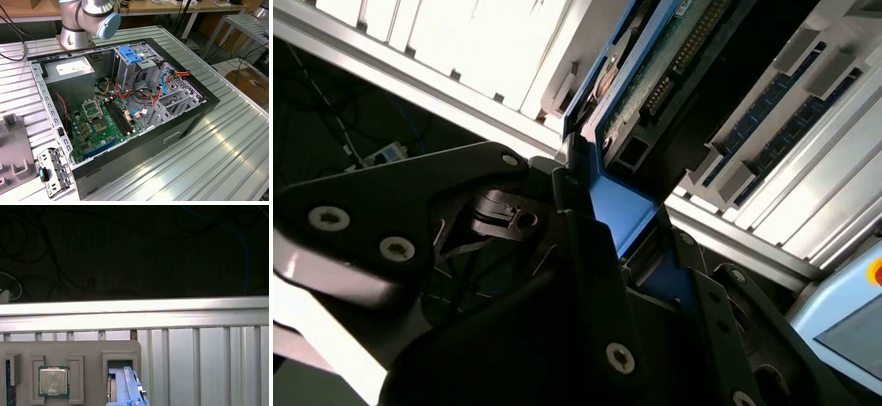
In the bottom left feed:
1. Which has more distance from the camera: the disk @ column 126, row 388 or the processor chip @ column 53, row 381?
processor chip
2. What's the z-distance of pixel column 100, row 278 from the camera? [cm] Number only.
117.5
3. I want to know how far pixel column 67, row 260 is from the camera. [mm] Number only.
1165
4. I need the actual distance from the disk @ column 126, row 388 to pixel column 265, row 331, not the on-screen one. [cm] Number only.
24.3
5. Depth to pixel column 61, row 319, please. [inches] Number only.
13.1
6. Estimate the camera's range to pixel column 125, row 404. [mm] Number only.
158
